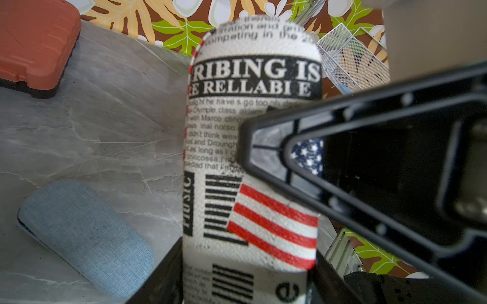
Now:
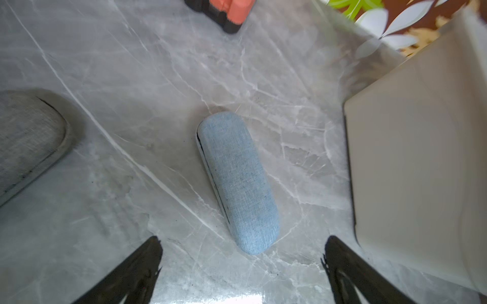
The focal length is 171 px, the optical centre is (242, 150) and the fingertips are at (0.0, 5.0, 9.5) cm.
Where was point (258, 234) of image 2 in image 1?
[127, 275]
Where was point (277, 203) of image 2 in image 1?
[151, 235]
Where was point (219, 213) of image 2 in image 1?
[82, 281]
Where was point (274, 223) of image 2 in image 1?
[144, 255]
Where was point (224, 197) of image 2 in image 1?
[75, 265]
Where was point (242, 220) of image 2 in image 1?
[103, 273]
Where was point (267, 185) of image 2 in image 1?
[127, 227]
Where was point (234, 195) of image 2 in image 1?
[86, 257]
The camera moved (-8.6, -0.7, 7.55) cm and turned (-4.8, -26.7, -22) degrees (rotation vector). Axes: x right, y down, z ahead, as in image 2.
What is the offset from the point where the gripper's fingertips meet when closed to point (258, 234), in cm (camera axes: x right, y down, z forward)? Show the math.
Same point in image 1: (127, 275)
Lens distortion: small
Corrected for the turn = (127, 275) rotated by (4.8, 26.7, 22) degrees = (196, 207)
Shift in x = 196 - 258 = -62 px
Pixels from centre = 196 - 242 = -46 px
Depth = (focal length * move right - pixels from centre * move ahead) / shift = (171 * (-8.6) - (-46) * 7.55) / (-62) = (-1470.6 - (-347.3)) / (-62) = -1123.3 / (-62) = 18.1 cm
Right of the camera: about 1.7 cm
Down from the camera: about 8.4 cm
Offset = (right, down, depth) - fingertips = (1.7, 8.4, 18.1) - (0.0, 5.0, 9.5) = (1.7, 3.4, 8.6) cm
Between the fingers? no
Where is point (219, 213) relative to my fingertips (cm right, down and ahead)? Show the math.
Same point in image 1: (82, 281)
Lens distortion: small
Corrected for the turn = (82, 281) rotated by (4.8, 26.7, 22) degrees = (172, 194)
Shift in x = 172 - 219 = -47 px
Pixels from centre = 172 - 242 = -70 px
Depth = (focal length * move right - pixels from centre * move ahead) / shift = (171 * (-8.6) - (-70) * 7.55) / (-47) = (-1470.6 - (-528.5)) / (-47) = -942.1 / (-47) = 20.0 cm
Right of the camera: about -2.7 cm
Down from the camera: about 6.9 cm
Offset = (right, down, depth) - fingertips = (-2.7, 6.9, 20.0) - (0.0, 5.0, 9.5) = (-2.7, 1.9, 10.5) cm
Between the fingers? no
